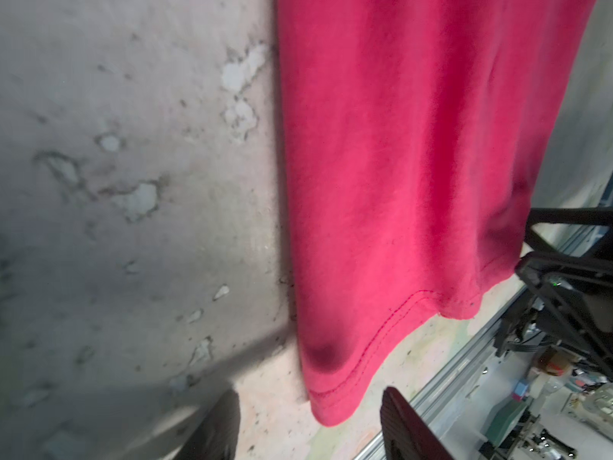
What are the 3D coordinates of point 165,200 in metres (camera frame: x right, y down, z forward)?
(-0.034, -0.006, 0.063)

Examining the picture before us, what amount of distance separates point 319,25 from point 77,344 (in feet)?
0.298

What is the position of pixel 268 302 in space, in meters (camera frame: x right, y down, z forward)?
(-0.013, 0.024, 0.087)

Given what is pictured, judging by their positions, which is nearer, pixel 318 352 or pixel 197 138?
pixel 197 138

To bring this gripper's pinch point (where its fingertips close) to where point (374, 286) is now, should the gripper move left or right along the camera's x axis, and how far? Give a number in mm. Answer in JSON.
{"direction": "right", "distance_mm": 28}

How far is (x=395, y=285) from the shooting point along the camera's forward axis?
118 millimetres

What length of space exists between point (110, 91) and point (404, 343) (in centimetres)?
17.6

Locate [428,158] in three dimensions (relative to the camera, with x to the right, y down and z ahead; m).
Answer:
(0.048, -0.026, 0.102)

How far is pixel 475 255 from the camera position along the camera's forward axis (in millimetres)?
127

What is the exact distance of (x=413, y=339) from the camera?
167 mm

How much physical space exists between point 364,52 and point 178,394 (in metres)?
0.107

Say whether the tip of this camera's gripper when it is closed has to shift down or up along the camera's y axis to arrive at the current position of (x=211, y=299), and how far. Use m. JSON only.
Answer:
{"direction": "up", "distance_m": 0.038}

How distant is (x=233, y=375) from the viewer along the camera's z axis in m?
0.087

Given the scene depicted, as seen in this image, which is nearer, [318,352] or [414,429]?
[414,429]

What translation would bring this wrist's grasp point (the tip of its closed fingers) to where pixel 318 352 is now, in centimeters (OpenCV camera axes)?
(0.5, -1.2, 0.8)

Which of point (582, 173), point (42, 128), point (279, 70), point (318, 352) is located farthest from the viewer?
point (582, 173)

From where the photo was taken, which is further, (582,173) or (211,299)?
(582,173)

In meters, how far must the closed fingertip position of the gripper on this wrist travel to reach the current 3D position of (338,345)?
0.023

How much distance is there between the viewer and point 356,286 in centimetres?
9.8

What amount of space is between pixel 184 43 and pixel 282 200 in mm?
41

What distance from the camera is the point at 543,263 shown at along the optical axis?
0.583 ft

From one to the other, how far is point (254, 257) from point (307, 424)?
97 millimetres

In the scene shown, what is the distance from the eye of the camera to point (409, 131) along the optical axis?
0.085 meters

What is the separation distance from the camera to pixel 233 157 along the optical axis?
69 millimetres

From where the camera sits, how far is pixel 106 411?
0.066 meters

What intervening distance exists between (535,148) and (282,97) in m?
0.173

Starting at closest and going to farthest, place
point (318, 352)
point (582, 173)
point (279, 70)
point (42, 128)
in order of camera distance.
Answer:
point (42, 128) < point (279, 70) < point (318, 352) < point (582, 173)
